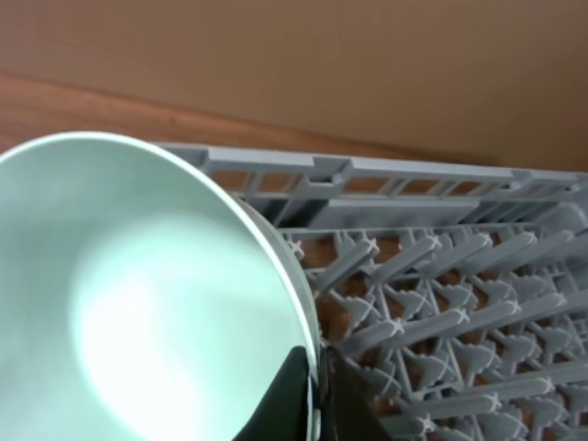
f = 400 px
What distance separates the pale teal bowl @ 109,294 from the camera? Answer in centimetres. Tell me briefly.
Its depth is about 14 centimetres.
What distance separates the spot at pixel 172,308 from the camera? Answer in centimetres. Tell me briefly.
Its depth is about 15 centimetres.
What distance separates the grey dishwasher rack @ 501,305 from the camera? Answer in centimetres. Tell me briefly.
Its depth is about 27 centimetres.
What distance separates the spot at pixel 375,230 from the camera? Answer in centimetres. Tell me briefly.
Its depth is about 35 centimetres.
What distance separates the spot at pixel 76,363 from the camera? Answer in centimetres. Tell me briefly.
Its depth is about 14 centimetres.
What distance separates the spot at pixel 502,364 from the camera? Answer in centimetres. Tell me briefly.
Its depth is about 33 centimetres.
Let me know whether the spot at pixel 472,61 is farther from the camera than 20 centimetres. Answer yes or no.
Yes
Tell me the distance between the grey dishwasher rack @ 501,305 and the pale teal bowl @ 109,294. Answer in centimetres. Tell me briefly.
approx 25 centimetres
